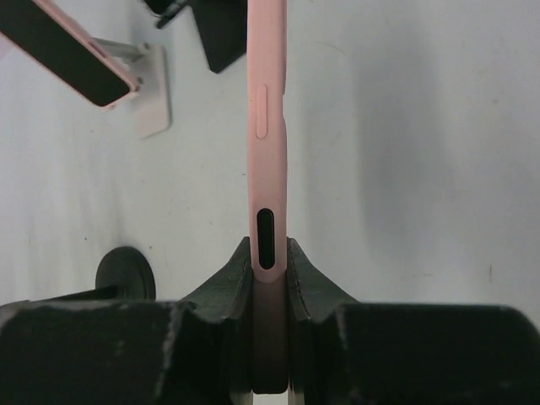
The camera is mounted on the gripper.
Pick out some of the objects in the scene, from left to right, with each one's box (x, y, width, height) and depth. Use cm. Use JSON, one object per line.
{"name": "pink smartphone", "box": [0, 0, 138, 107], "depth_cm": 30.5}
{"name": "black round base", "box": [95, 246, 61, 54], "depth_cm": 42.2}
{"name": "white phone stand", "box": [95, 39, 76, 99], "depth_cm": 41.4}
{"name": "black plastic part", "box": [190, 0, 57, 73], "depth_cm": 35.2}
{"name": "pink smartphone", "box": [246, 0, 41, 284], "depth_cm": 10.3}

